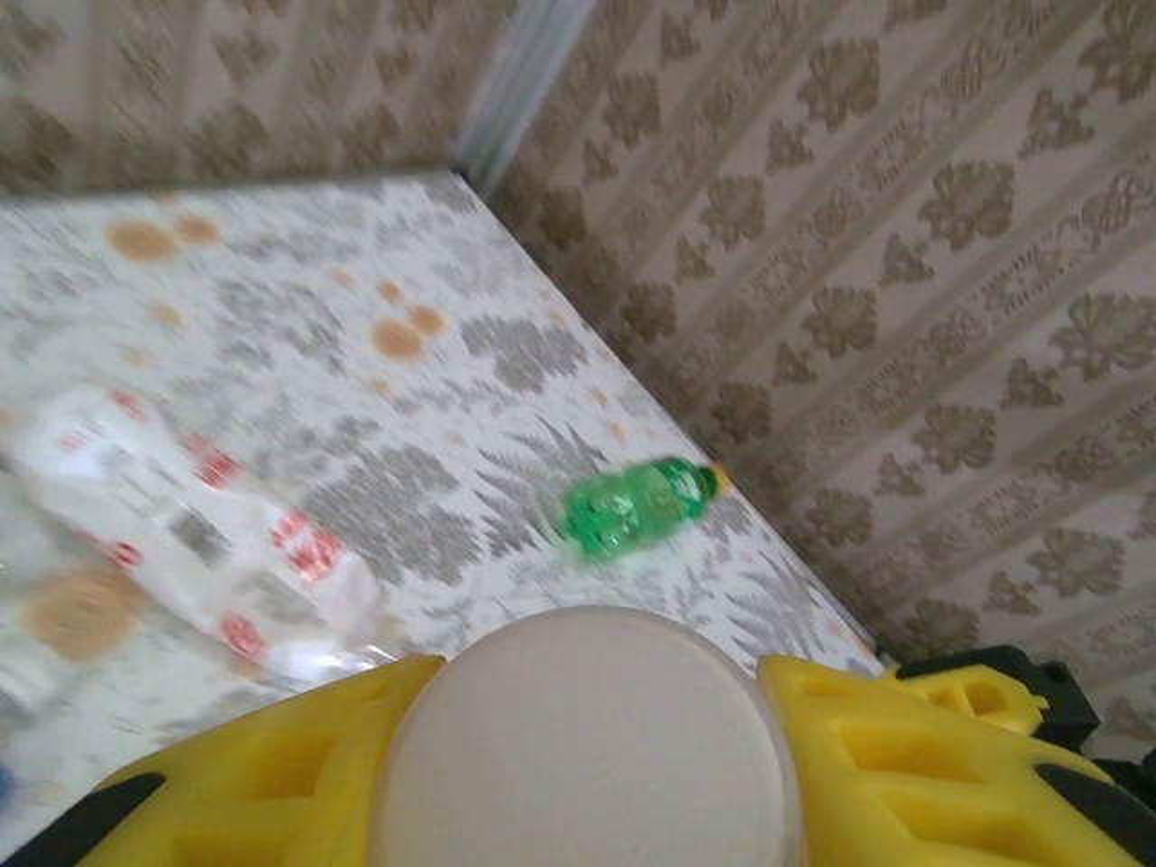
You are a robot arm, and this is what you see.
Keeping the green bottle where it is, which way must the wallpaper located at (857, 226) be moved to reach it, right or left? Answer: Left.
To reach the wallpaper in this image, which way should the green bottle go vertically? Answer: Up.
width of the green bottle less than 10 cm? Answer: Yes.
